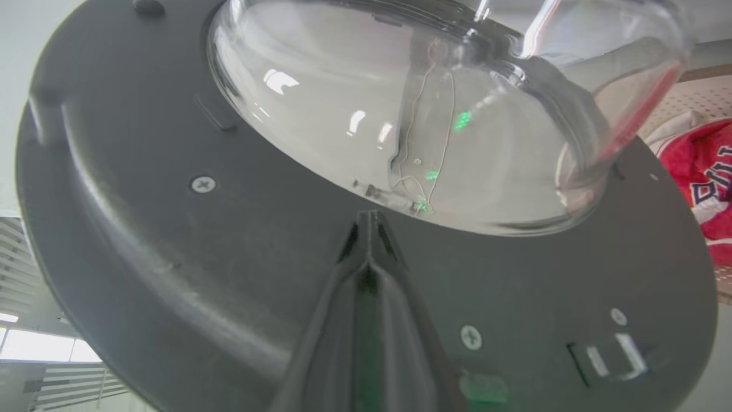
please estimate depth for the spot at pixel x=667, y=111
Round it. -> 38 centimetres
